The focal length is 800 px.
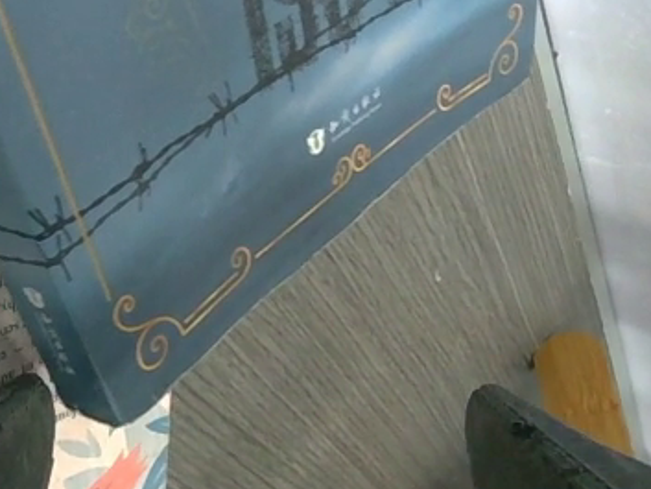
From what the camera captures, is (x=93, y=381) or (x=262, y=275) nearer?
(x=93, y=381)

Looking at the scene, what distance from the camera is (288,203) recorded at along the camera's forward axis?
15.6 cm

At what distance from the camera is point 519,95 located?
0.275m

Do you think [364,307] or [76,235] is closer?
[76,235]

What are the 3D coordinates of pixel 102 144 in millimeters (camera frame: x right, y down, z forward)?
(-33, -14, 115)

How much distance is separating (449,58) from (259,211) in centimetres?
6.7

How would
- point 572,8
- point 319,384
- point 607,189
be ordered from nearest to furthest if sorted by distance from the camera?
point 319,384 → point 572,8 → point 607,189

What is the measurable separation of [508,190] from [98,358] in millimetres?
200

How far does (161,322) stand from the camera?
0.438 ft

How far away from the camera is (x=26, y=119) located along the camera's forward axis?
10.4 cm

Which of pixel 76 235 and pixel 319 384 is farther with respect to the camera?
pixel 319 384

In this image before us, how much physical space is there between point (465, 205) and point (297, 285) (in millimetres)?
76

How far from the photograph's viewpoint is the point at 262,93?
5.60 inches

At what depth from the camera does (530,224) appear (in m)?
0.312

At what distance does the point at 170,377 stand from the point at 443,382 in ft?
0.615

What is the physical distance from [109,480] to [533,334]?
0.225 m

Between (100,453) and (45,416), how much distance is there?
26 millimetres

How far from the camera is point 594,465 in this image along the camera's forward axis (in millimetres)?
99

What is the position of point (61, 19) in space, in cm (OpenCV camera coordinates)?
(-3.5, -3.0, 10.6)

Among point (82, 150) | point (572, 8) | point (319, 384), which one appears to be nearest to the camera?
point (82, 150)

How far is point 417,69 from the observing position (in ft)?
0.591

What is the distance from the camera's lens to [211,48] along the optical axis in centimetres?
13.0

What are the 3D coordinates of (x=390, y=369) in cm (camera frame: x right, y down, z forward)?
(2.2, 4.4, 28.0)
